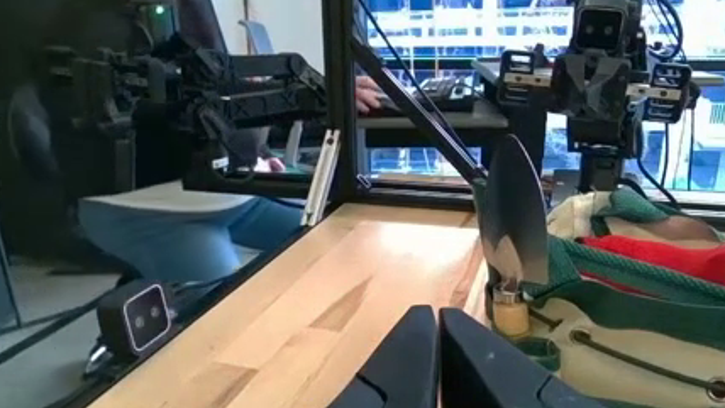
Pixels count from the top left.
Depth to the point at 36,297, please.
roughly 2.433 m
In terms of distance to the camera, which is greater: the point at 448,200 or the point at 671,315?
the point at 448,200
Need depth of the point at 620,144 from the camera.
roughly 0.671 m
Estimate how far from the lens the point at 629,158 is.
roughly 0.675 m
What distance is the point at 642,93 from the camera at?
roughly 0.548 m
Estimate the distance that separates the point at 448,200 and the point at 671,315.
roughly 0.549 m
Is the point at 116,320 less than 0.8 m from the camera?
yes
